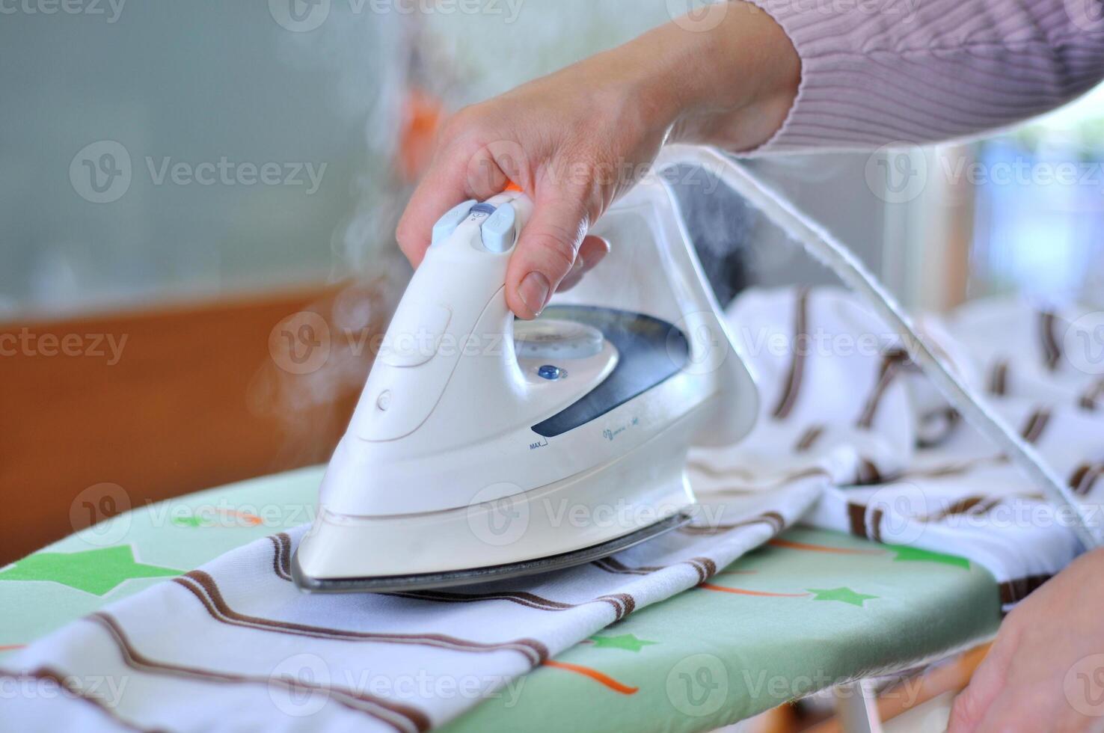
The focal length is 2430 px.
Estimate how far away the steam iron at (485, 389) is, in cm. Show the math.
Opposite edges: (349, 421), (757, 418)
Actual size across the line of sight ≈ 14.5 cm
Size in the image = √((757 − 349)² + (421 − 418)²) = 408 px
Depth = focal length × actual size / size in the image = 2430 × 14.5 / 408 = 86.4 cm
